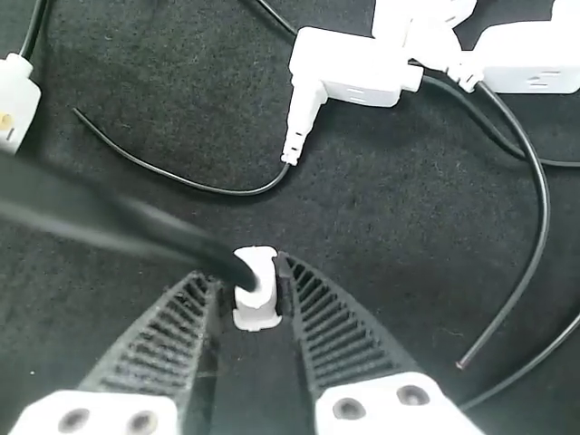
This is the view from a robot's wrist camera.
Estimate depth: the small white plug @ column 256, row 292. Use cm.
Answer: Roughly 11.7 cm
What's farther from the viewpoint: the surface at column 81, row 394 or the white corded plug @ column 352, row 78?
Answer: The white corded plug @ column 352, row 78
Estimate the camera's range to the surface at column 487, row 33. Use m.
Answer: Roughly 0.180 m
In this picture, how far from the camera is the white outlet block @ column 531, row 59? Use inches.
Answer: Roughly 6.8 in
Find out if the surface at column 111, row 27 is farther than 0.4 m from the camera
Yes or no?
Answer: No
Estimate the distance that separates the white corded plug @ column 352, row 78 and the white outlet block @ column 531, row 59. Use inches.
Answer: Roughly 2.9 in
